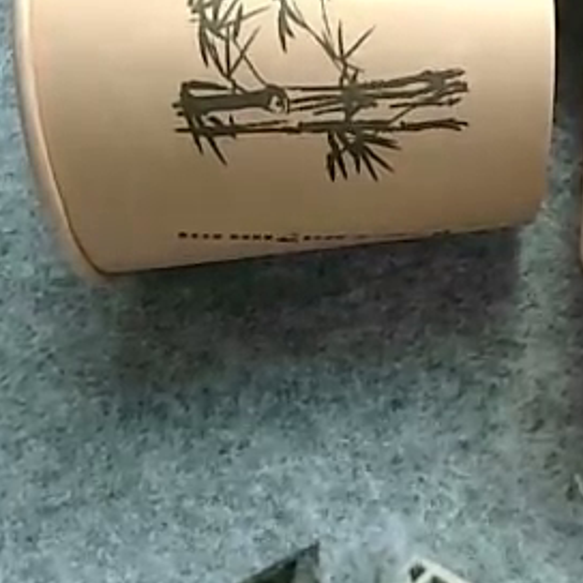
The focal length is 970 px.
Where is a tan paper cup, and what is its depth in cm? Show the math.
Location: (251, 80)
Edge pixels: (20, 91), (551, 91)
Size in pixels = 551 - 20 = 531 px
Physical size ≈ 8.7 cm
Depth = focal length × physical size / size in pixels = 970 × 8.7 / 531 = 15.9 cm
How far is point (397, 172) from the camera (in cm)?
16.8
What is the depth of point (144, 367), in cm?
20.6
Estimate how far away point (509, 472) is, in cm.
18.5
